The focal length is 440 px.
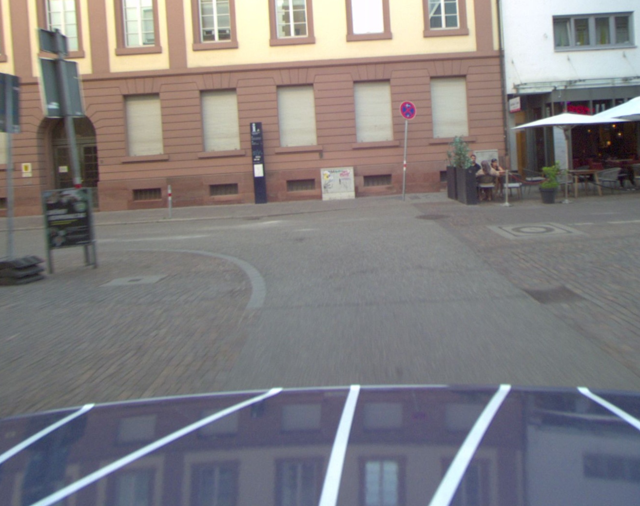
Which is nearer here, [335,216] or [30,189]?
[335,216]

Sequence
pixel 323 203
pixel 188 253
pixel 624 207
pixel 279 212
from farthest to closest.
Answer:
pixel 323 203 > pixel 279 212 > pixel 624 207 > pixel 188 253

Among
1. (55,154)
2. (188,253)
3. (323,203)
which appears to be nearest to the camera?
(188,253)

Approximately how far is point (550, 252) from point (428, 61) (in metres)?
9.94

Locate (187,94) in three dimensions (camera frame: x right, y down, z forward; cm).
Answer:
(-462, -550, 1509)

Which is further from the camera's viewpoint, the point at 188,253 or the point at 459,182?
the point at 459,182

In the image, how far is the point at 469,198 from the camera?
38.7ft

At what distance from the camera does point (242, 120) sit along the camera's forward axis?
49.8ft

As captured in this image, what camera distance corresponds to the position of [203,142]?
15.6m

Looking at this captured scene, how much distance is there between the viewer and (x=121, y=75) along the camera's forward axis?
1502cm

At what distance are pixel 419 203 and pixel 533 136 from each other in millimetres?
6264

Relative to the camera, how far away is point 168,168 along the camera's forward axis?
15754mm

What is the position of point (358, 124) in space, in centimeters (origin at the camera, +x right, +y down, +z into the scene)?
(135, -454, 1516)

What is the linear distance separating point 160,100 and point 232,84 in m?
2.59

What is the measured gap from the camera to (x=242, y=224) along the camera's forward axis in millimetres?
12799

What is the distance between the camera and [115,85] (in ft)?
49.9

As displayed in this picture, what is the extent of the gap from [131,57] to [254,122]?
4.82m

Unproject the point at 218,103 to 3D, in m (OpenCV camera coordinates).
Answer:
(-3.64, -5.30, 15.31)

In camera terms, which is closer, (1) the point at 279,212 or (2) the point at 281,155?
(1) the point at 279,212

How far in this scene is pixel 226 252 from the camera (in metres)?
8.55

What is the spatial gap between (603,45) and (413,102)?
724 centimetres

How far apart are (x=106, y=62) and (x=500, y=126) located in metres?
14.0

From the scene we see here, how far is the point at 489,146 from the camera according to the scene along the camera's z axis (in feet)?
48.6
